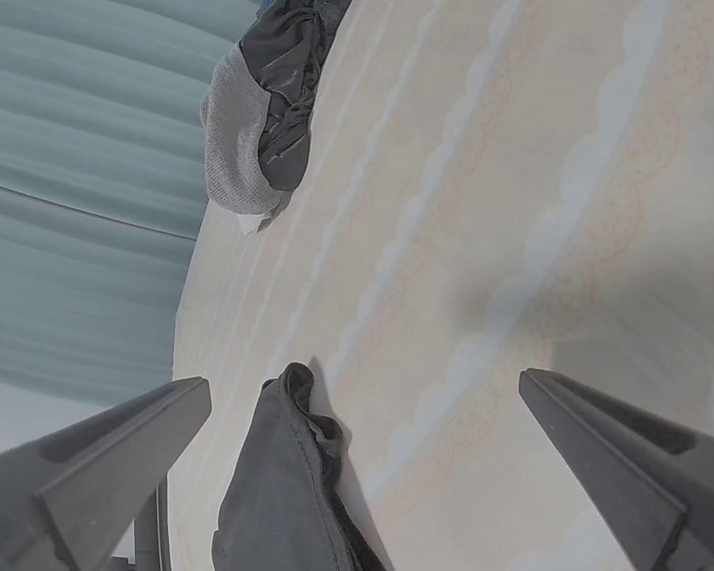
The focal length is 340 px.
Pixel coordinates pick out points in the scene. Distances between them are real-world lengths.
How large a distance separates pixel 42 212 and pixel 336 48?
5.965ft

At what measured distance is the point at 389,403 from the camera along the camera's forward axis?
173mm

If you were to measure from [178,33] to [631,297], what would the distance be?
164.8 cm

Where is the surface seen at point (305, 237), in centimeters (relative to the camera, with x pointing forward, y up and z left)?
(30.1, 4.2, 4.6)

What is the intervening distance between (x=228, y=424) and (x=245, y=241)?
10.33 inches

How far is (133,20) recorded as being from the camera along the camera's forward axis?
3.125 ft

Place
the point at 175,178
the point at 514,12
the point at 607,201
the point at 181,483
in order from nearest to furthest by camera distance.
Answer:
1. the point at 607,201
2. the point at 514,12
3. the point at 181,483
4. the point at 175,178

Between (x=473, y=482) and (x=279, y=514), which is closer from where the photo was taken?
(x=473, y=482)

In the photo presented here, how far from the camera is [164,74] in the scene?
1.144 m

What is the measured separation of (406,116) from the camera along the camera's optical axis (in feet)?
0.629

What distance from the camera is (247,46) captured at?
0.314 metres

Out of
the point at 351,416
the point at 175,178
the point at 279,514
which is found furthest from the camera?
the point at 175,178

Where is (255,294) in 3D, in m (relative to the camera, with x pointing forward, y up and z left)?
(0.408, -0.013, 0.123)

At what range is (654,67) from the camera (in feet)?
0.238

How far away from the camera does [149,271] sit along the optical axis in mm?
1695

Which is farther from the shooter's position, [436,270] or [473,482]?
[436,270]

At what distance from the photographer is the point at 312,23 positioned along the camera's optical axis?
0.327m

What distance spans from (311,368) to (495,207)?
0.579ft

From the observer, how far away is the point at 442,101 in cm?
16.5

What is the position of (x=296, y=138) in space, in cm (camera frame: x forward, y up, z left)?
(33.4, 15.4, 6.5)

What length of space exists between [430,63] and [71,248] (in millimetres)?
1999

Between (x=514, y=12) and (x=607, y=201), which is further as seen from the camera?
(x=514, y=12)

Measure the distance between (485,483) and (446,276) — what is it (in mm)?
86
